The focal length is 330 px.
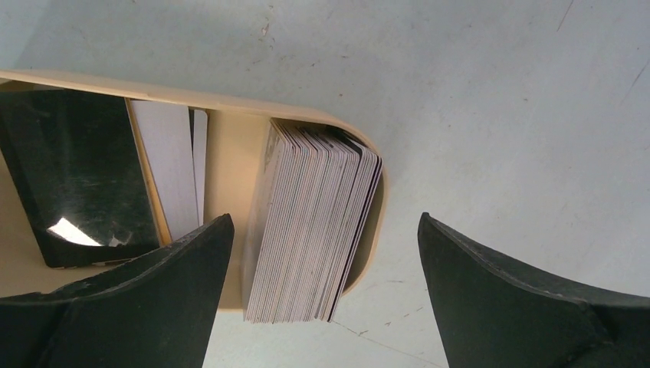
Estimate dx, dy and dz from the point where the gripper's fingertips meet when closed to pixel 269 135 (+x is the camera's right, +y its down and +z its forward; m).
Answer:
(-0.028, -0.042, 0.020)

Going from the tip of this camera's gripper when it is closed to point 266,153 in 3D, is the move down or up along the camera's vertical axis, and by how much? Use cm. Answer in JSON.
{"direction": "up", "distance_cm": 3.3}

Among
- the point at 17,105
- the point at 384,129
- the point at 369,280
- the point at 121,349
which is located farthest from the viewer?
the point at 369,280

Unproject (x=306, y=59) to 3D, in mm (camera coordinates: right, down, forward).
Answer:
(-11, -65, 172)

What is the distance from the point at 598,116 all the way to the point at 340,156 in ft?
0.68

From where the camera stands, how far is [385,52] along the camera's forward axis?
17.9cm

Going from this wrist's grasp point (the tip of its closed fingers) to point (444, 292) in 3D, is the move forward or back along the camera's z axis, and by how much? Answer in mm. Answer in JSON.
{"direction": "back", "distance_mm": 35}

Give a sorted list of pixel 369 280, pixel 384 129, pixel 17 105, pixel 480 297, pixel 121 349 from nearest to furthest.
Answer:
pixel 121 349 < pixel 480 297 < pixel 17 105 < pixel 384 129 < pixel 369 280

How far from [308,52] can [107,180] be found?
0.12 m

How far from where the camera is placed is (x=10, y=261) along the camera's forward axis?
5.97 inches

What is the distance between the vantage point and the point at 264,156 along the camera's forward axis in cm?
17.6

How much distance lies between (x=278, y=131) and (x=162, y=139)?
5.9 cm

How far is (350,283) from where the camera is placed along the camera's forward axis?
172mm

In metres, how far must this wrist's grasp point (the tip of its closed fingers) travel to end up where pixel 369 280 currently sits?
0.10

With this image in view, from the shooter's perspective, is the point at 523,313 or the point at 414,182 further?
the point at 414,182

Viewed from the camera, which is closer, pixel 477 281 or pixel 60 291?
pixel 60 291

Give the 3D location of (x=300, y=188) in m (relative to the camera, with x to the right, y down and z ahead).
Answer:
(-0.011, 0.002, 0.134)

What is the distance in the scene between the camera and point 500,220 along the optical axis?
0.24m

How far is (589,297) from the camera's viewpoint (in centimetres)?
6.3

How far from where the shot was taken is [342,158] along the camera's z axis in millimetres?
133

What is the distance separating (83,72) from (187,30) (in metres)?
0.05

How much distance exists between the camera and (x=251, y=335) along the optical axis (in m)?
0.23

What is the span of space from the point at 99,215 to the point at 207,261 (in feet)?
0.27

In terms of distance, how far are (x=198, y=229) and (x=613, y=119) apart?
276 millimetres

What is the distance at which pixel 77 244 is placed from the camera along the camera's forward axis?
0.16 meters

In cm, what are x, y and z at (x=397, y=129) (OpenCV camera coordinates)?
(4.1, -3.3, 19.6)

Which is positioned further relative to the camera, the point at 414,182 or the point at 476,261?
the point at 414,182
